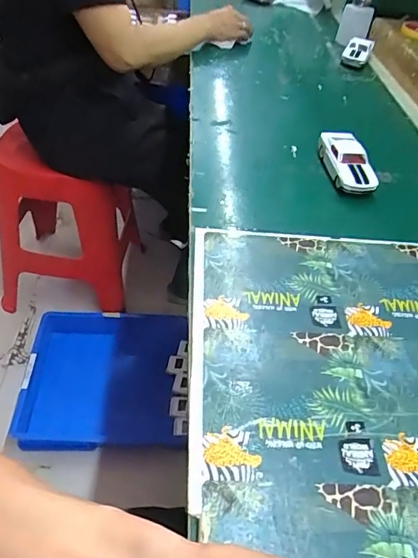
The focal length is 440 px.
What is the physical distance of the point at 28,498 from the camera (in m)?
0.267

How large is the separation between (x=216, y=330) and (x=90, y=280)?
2.907ft

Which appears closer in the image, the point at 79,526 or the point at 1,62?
the point at 79,526

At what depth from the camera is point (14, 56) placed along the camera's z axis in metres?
0.911

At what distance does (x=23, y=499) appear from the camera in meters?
0.266

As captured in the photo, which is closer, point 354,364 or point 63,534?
point 63,534

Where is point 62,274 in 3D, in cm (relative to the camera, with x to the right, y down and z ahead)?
(-40.8, -1.3, 122.1)

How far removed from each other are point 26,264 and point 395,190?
3.240 feet

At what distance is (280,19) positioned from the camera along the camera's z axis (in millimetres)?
1167

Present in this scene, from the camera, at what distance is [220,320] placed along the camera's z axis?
16.79 inches

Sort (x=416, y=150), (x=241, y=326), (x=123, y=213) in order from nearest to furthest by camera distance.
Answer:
(x=241, y=326) < (x=416, y=150) < (x=123, y=213)

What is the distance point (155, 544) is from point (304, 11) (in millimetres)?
1282

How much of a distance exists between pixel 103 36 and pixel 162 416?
87.2 cm

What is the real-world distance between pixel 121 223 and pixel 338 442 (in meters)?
1.295

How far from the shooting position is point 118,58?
84.0 centimetres

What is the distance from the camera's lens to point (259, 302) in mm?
449

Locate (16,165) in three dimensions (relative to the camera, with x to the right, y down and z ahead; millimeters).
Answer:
(-461, -270, 1046)

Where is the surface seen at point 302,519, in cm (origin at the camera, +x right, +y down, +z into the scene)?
(6.5, 16.9, 30.8)

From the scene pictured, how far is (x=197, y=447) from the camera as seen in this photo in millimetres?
339

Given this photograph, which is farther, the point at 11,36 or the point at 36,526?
the point at 11,36

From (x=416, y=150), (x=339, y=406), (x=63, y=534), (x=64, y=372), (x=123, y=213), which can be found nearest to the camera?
(x=63, y=534)

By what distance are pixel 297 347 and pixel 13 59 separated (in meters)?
0.872

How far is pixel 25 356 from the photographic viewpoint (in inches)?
48.68
